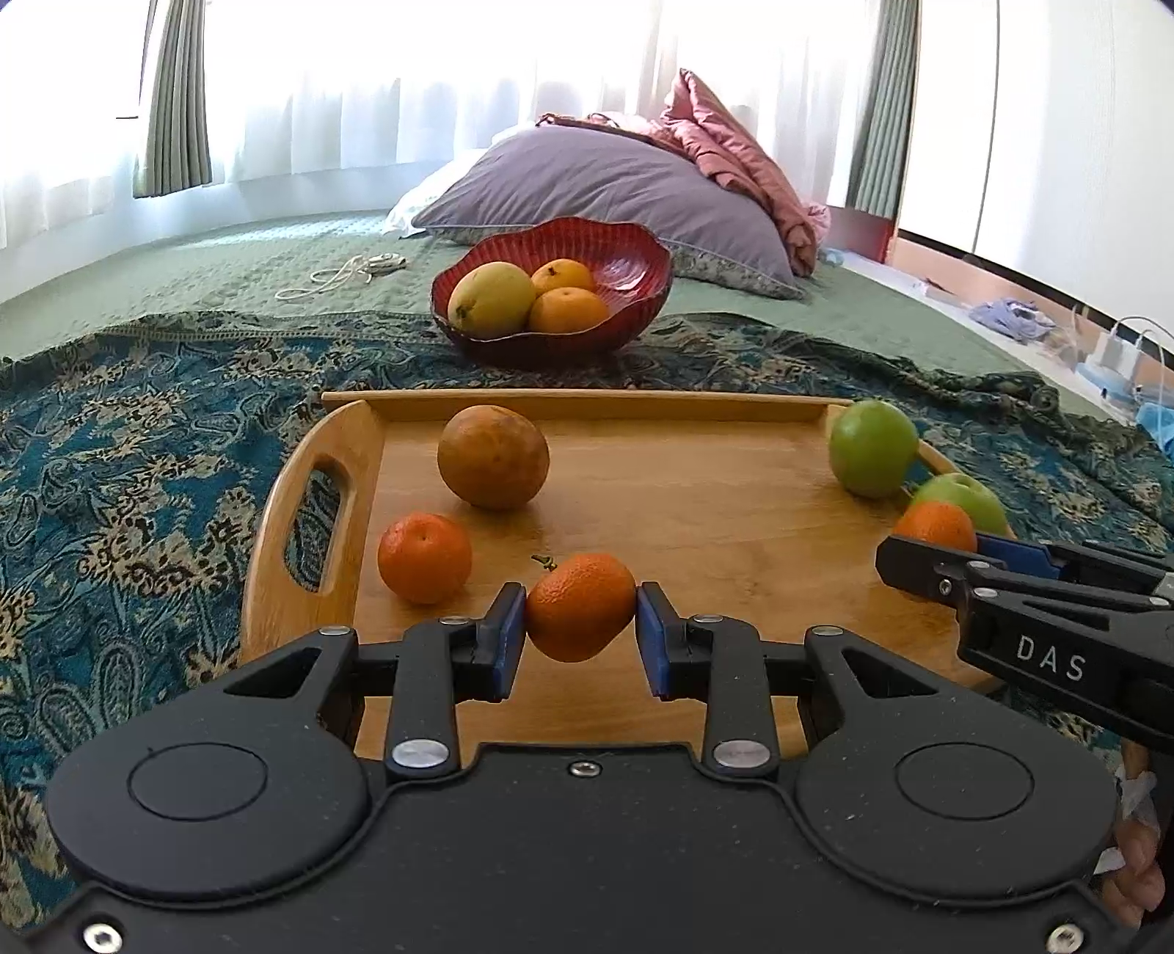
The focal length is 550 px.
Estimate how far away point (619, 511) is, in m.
0.270
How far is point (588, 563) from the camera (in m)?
0.144
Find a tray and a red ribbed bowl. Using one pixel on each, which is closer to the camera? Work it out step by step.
Tray: at (715, 494), depth ≈ 29.0 cm
Red ribbed bowl: at (629, 266), depth ≈ 49.7 cm
Comparison: 29.0 < 49.7
Closer to the camera: tray
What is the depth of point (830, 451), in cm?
30.1
